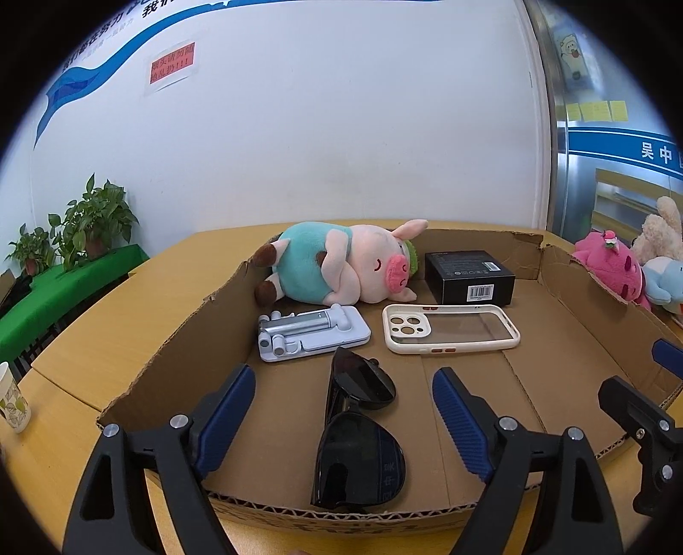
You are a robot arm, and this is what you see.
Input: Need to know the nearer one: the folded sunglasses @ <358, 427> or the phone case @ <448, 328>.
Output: the folded sunglasses
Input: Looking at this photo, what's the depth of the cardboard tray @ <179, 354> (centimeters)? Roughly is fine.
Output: approx. 14 cm
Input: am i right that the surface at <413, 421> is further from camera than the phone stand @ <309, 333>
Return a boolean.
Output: false
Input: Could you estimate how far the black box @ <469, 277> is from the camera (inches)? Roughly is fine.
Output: approx. 11 in
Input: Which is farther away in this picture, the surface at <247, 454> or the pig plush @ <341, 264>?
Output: the pig plush @ <341, 264>
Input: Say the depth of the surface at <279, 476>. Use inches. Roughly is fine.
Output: approx. 5 in
